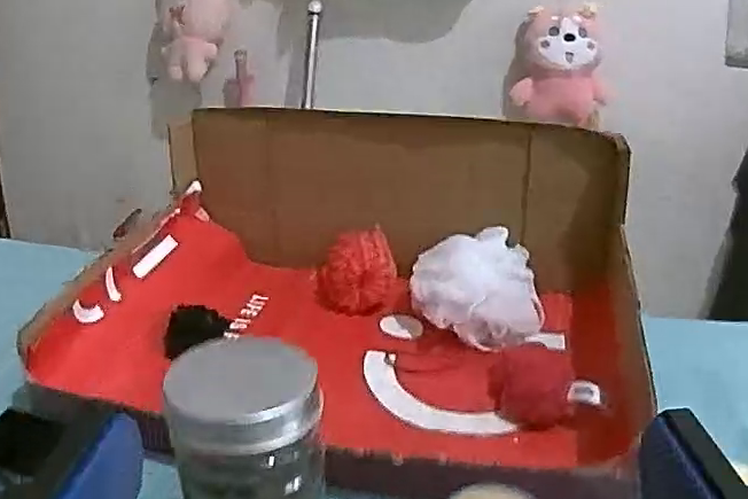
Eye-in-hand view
<question>A speaker who always confuses left and right asks for 'the right one' of the metal lid and the red yarn ball in this picture. Which do they actually want, the red yarn ball or the metal lid?</question>
<answer>the metal lid</answer>
<question>If this image were projected onto a thin translucent screen, which side of the metal lid would the red yarn ball seem to be on, left or right, to someone standing beside the projector?</question>
<answer>right</answer>
<question>Suppose a cable pulls the metal lid and the red yarn ball toward the lens at the same speed. Does the metal lid arrive first?</question>
<answer>yes</answer>
<question>If someone viewed this photo upside down, would the red yarn ball look lower than the metal lid to them?</question>
<answer>yes</answer>
<question>For the red yarn ball and the metal lid to be equally far from the camera by moving only the red yarn ball, should the red yarn ball go away from the camera or toward the camera?</question>
<answer>toward the camera</answer>
<question>Suppose I mirror this picture across its vertical axis. Would the red-lined cardboard box @ (633, 320) then appear on the left or right?</question>
<answer>left</answer>
